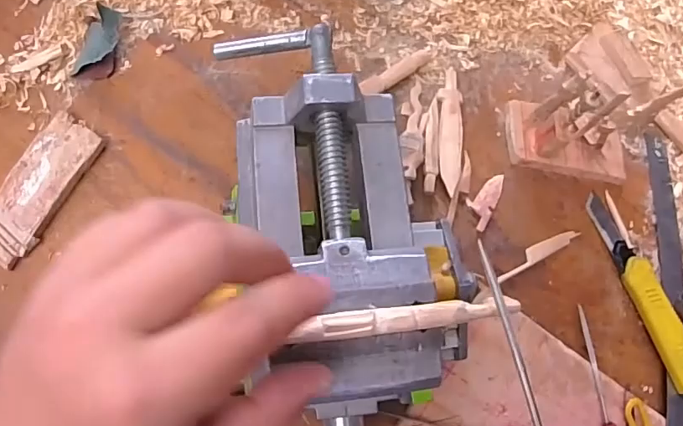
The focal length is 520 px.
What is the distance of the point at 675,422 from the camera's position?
0.34 meters

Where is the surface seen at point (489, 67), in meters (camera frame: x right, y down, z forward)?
(0.126, -0.122, 0.412)

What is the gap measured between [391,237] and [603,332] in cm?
23.0

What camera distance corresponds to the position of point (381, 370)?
0.21 meters

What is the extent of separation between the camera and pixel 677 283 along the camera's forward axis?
372mm

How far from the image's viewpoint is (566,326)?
361 mm

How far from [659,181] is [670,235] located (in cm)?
5.2

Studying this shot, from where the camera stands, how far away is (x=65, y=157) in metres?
0.33

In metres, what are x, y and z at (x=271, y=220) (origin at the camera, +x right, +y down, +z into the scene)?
(-0.034, 0.004, 0.245)

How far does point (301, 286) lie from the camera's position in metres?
0.16

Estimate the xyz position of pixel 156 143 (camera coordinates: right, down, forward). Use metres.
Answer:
(-0.133, -0.048, 0.351)

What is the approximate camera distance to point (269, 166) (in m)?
0.25

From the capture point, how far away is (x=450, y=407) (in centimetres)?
32.2

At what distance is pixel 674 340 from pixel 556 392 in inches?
4.56

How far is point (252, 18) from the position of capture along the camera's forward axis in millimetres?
390
